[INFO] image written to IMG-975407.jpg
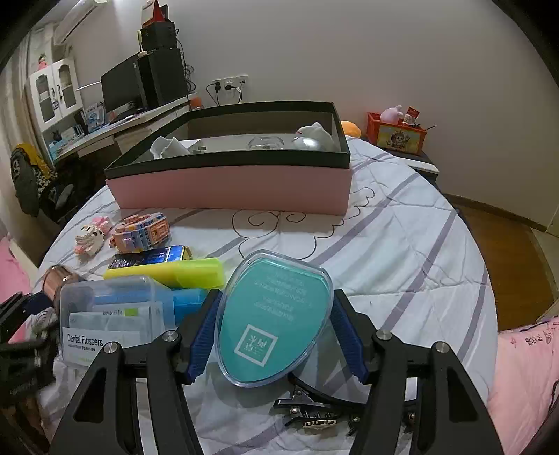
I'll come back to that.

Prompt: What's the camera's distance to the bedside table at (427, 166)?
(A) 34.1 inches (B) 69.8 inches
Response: A

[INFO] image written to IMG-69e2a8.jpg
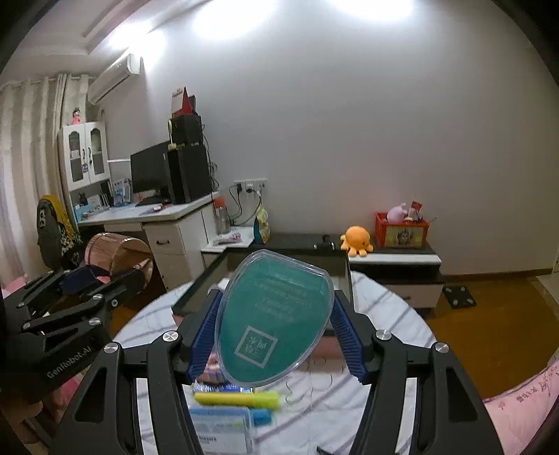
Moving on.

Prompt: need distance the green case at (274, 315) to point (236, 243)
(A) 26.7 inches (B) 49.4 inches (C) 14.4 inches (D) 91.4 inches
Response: B

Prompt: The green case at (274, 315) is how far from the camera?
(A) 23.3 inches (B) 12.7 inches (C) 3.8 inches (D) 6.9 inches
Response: C

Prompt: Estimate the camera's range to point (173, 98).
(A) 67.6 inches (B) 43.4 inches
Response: B

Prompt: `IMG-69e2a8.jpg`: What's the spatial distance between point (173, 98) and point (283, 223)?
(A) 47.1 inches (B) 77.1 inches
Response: A

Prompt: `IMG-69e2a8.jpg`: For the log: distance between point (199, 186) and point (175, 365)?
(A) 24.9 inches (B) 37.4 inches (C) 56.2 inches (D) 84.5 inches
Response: C

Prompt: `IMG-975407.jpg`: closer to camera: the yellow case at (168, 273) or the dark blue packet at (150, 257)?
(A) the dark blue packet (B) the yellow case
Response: B

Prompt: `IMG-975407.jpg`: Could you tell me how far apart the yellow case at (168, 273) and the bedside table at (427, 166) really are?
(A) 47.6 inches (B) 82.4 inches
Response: A

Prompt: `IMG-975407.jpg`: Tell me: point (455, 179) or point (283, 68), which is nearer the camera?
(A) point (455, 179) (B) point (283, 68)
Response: B

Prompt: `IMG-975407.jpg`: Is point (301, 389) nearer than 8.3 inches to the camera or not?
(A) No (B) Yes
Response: B

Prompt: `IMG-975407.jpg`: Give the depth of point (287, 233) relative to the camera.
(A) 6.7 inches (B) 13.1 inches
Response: A

